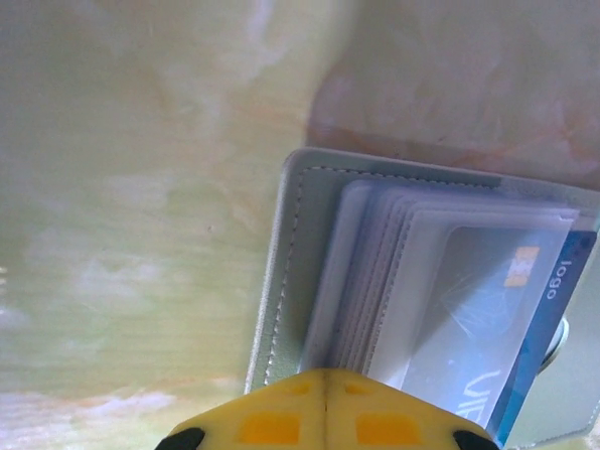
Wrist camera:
Along the image's vertical axis, the blue credit card at (578, 246) is displaced from the card holder at (316, 176) in this direction: down.
In the frame, the blue credit card at (578, 246) relative to the card holder at (316, 176) is on the right.
